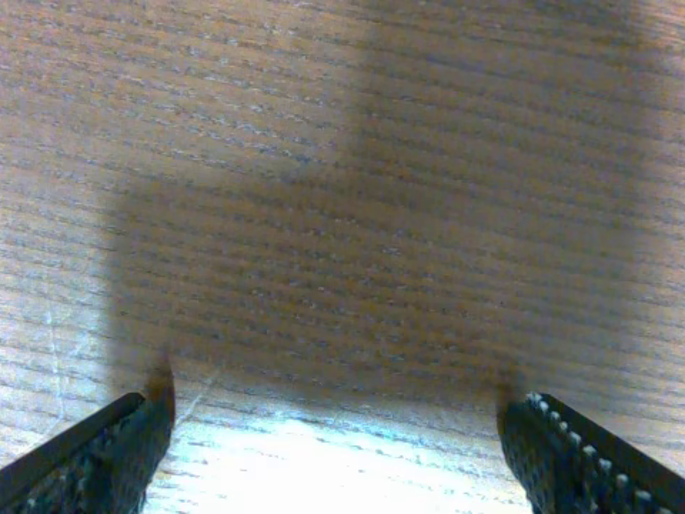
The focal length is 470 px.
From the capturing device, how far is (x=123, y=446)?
0.08 metres

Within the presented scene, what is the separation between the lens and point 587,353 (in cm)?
9.7

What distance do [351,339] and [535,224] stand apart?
44 mm

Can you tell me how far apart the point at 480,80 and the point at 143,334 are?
0.272 ft

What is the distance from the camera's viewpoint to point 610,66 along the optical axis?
88 millimetres

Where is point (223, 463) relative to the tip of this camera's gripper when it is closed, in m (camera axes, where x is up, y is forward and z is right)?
(-0.010, 0.003, -0.024)

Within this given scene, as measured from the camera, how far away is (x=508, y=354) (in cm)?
9.7

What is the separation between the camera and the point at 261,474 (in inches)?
3.89

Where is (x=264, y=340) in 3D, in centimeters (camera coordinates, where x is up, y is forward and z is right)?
(-1.7, 9.4, -1.6)

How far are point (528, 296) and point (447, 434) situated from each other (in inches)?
1.34

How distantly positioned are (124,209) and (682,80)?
0.364 feet

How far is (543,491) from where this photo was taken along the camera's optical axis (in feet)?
0.28

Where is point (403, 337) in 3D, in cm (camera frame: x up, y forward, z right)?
(-1.7, 9.5, 1.2)

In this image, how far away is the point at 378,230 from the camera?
0.09 metres

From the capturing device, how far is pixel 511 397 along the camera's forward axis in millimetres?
98

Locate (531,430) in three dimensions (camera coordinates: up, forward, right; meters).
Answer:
(-0.034, 0.091, 0.037)

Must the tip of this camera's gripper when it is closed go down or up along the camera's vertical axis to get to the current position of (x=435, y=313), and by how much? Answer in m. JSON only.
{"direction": "up", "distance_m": 0.022}

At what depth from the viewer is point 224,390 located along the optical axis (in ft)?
0.31

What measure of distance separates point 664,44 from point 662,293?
49mm

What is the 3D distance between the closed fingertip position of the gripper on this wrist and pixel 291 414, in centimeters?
0.9

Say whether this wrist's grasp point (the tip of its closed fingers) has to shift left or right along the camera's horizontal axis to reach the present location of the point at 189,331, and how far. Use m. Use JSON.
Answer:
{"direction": "left", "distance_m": 0.029}

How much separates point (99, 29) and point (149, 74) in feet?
0.04
